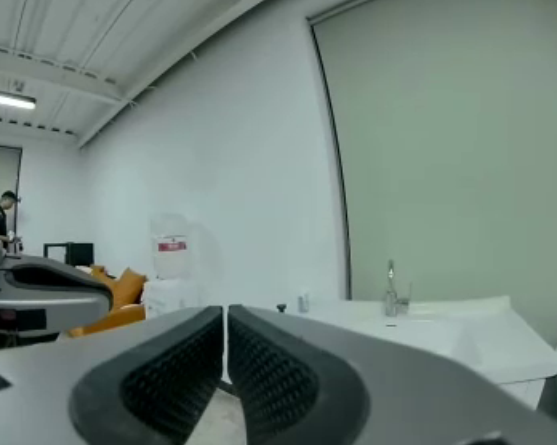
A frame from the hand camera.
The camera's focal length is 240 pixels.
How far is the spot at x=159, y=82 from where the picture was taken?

Measured from the camera, the spot at x=159, y=82 is 205 centimeters away.

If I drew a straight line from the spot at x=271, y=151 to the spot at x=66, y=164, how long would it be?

A straight line from the spot at x=271, y=151 to the spot at x=66, y=164 would be 393 centimeters long.

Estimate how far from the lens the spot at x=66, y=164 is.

The spot at x=66, y=164 sits 304 centimeters from the camera.

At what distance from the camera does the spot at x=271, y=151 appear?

The distance from the camera to the spot at x=271, y=151 is 141 centimeters.

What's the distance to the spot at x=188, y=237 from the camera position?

Judging by eye, the spot at x=188, y=237 is 178 centimeters from the camera.

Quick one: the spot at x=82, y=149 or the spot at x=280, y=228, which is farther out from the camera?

In this photo, of the spot at x=280, y=228 and the spot at x=82, y=149, the more distant one is the spot at x=82, y=149.

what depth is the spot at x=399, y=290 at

The range from the camera to the spot at x=399, y=290 is 122 centimeters.

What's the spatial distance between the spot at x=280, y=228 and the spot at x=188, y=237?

The distance separating the spot at x=280, y=228 and the spot at x=188, y=237 is roughly 81 centimeters.

